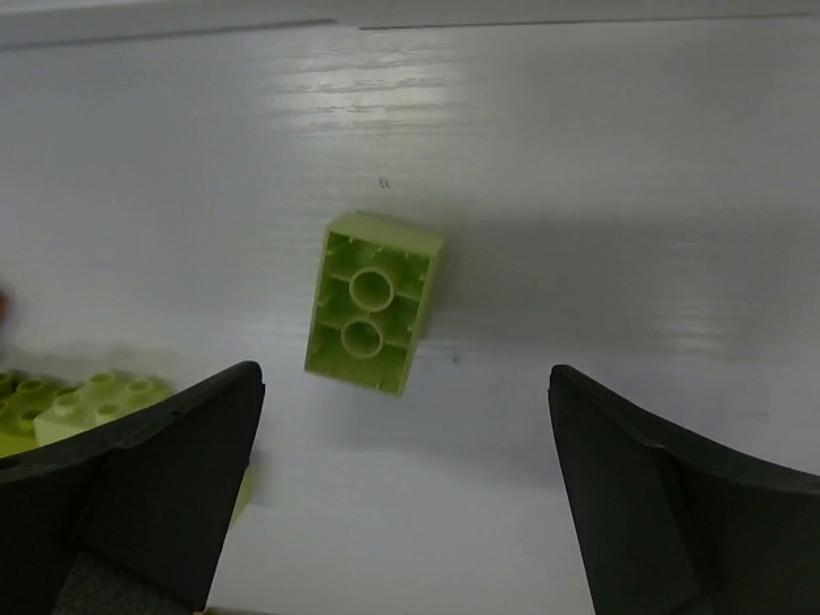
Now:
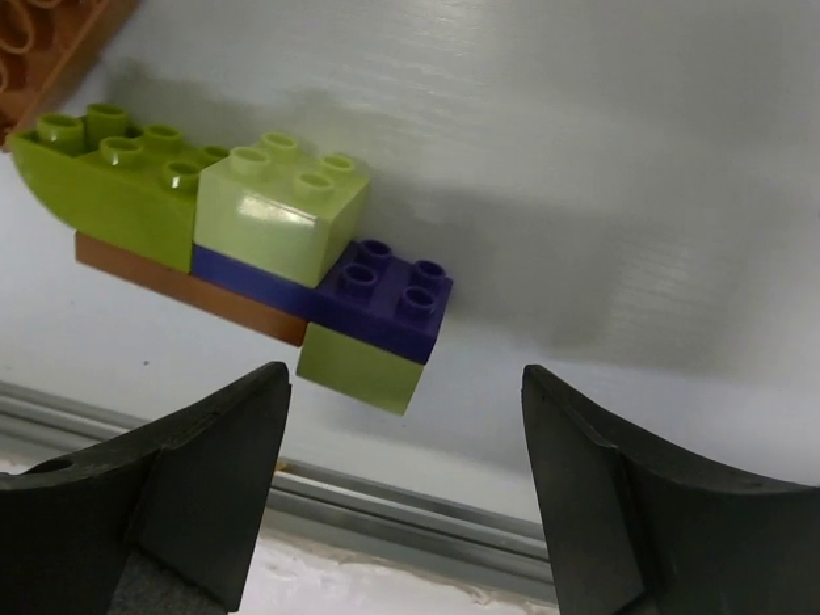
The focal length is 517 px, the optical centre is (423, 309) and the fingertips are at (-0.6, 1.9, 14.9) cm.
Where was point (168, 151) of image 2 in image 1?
[31, 401]
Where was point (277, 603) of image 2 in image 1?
out of view
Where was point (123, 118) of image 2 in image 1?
[6, 380]
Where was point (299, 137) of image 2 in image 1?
[121, 370]
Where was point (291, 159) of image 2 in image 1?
[103, 392]
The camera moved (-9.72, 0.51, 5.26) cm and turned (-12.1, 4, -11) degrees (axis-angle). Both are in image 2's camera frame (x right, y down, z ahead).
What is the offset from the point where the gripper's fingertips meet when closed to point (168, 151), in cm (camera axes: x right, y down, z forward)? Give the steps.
Match in image 1: (31, 401)
Lens distortion: small
With the camera's turn undone = (31, 401) rotated by (12.1, -4, 11) degrees = (-30, 209)
Disparity in x = -30 - 168 = -198 px
Pixels from centre = -30 - 423 = -453 px
Depth = (focal length × move right - pixels from centre × move ahead) / disparity = (517 × (-9.72) - (-453) × 5.26) / (-198) = (-5025.24 - (-2382.78)) / (-198) = -2642.46 / (-198) = 13.3 cm
Right of the camera = (x - centre x) × depth / focal length = (168 - 423) × 13.3 / 517 = -6.6 cm
Down from the camera = (y - centre y) × depth / focal length = (151 - 309) × 13.3 / 517 = -4.1 cm
From the fingertips = (right, down, depth) - fingertips = (-6.6, -4.1, 13.3) - (-0.6, 1.9, 14.9) = (-6.0, -6.0, -1.6) cm
Between the fingers? no
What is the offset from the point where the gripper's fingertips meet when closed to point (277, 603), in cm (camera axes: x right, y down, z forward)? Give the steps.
Match in image 1: out of view, so can't triangulate
Depth ≈ 25.4 cm
Right of the camera ≈ -7.3 cm
Down from the camera ≈ 14.7 cm
From the fingertips = (right, down, depth) - fingertips = (-7.3, 14.7, 25.4) - (-0.6, 1.9, 14.9) = (-6.7, 12.8, 10.5) cm
Between the fingers? no
